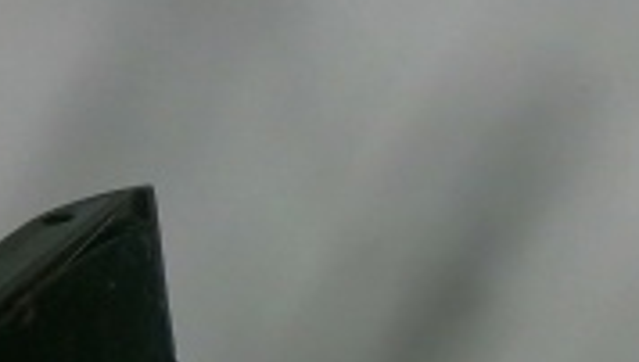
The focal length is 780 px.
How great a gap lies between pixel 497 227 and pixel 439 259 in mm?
15

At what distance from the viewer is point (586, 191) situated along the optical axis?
0.17m

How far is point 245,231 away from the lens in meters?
0.18

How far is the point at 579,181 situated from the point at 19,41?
127mm

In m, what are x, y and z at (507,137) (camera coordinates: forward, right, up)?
(0.173, 0.043, 0.010)

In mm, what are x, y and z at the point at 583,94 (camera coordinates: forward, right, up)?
(169, 59, 20)

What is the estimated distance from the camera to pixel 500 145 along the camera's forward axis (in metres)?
0.17

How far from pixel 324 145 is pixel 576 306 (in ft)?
0.23

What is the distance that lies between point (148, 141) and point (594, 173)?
0.10 meters

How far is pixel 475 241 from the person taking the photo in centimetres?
17.8

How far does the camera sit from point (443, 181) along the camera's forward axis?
177 mm

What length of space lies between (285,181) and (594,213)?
0.234 feet

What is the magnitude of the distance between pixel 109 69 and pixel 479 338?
0.10 metres

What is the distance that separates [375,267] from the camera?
182 mm

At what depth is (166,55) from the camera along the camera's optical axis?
0.594ft

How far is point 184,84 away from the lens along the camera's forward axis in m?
0.18

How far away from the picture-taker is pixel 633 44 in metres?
0.17

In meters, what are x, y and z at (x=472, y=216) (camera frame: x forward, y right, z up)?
(0.177, 0.035, -0.008)
